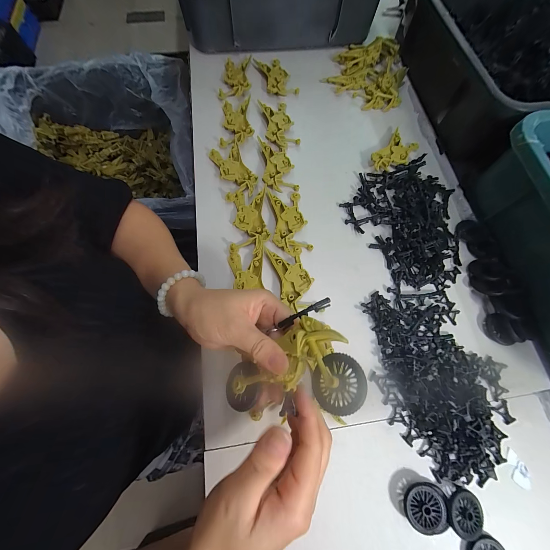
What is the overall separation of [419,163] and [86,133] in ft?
2.822

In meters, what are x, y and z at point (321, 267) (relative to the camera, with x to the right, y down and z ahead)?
(0.060, -0.010, 0.312)

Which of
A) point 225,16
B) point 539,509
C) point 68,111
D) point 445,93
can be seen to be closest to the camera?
point 539,509

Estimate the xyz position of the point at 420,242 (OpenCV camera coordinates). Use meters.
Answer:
(0.189, -0.042, 0.312)

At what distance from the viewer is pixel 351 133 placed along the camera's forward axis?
0.395m

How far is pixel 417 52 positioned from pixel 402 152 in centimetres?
20.3

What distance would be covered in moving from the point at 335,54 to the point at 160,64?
43.7 centimetres

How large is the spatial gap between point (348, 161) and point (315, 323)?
30.2cm

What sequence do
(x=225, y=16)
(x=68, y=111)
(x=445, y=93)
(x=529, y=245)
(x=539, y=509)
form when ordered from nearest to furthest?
(x=539, y=509) → (x=529, y=245) → (x=445, y=93) → (x=225, y=16) → (x=68, y=111)

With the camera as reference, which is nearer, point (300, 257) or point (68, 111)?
point (300, 257)

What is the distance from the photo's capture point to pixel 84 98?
2.097ft

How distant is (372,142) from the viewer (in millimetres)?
387

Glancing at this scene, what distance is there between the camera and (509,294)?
11.44 inches

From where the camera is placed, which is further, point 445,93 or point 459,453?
point 445,93

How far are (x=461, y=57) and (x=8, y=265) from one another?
0.545 meters

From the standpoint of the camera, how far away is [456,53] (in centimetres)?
33.1

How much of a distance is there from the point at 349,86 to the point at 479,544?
0.624 m

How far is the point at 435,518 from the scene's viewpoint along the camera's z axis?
0.732 feet

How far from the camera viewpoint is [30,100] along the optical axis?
1.961 feet

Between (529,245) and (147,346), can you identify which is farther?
(147,346)

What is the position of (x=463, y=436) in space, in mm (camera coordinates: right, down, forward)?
(193, 165, 246)

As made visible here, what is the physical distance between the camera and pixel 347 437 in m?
0.254

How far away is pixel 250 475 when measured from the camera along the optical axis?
5.54 inches
